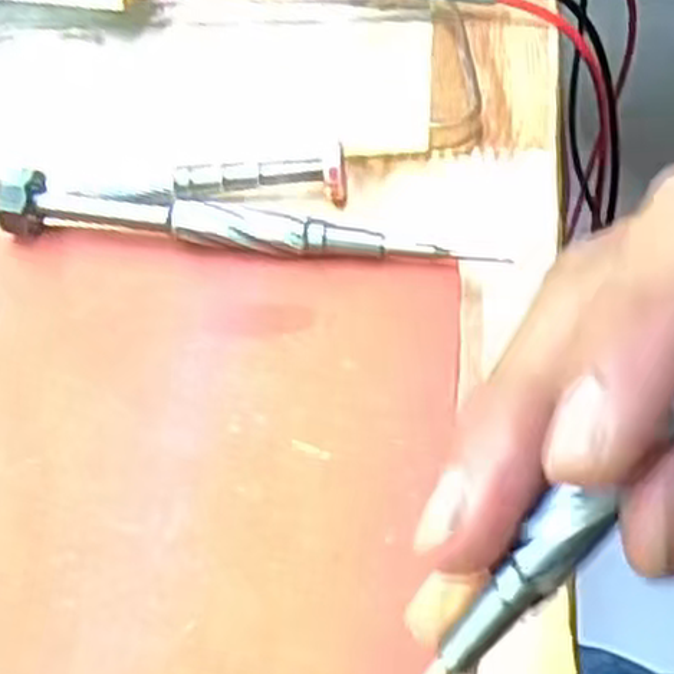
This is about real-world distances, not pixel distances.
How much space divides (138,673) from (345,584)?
0.041 m

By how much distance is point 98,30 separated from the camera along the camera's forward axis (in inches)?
14.45

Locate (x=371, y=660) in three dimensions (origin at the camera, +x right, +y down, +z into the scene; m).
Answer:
(0.006, 0.057, 0.197)

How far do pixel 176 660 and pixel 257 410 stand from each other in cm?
6.1

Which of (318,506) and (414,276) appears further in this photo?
(414,276)

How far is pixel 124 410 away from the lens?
246mm

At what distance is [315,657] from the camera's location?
201mm

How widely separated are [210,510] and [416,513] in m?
0.042

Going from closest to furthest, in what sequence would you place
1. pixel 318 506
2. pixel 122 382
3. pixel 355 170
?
pixel 318 506
pixel 122 382
pixel 355 170

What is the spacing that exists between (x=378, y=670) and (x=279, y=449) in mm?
57

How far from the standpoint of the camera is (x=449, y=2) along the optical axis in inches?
14.47

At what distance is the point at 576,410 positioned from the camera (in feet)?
0.471

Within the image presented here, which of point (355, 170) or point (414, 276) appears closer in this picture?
point (414, 276)

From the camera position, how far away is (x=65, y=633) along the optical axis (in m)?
0.208

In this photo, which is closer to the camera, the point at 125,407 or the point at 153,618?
the point at 153,618

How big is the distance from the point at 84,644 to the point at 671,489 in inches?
4.49

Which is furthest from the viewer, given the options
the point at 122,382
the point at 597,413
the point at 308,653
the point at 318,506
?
the point at 122,382

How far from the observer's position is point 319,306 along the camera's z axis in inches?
10.50

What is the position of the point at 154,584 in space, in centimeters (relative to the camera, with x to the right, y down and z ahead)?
(-3.5, 4.7, 21.5)

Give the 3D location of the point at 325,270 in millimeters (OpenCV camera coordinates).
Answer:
(-3, -17, 275)

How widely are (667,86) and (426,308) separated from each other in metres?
0.982

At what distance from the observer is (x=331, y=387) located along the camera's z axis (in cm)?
24.8

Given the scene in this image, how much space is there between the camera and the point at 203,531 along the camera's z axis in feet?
0.730
